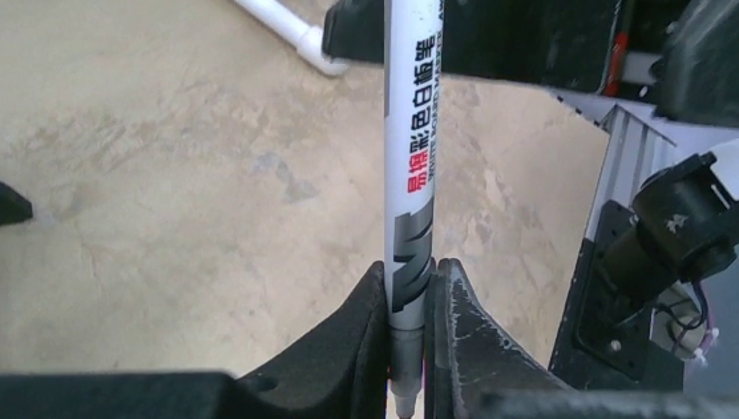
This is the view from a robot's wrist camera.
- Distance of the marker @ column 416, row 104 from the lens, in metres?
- Approximately 0.100 metres.
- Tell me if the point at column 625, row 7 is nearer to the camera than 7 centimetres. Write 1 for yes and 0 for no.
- 0
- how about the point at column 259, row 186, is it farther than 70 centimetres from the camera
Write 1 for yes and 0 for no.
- 0
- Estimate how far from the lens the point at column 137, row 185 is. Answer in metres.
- Somewhere near 0.429 metres.
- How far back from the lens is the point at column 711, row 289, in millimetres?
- Looks like 570 millimetres.
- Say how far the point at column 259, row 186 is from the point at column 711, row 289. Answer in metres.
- About 0.474 metres.
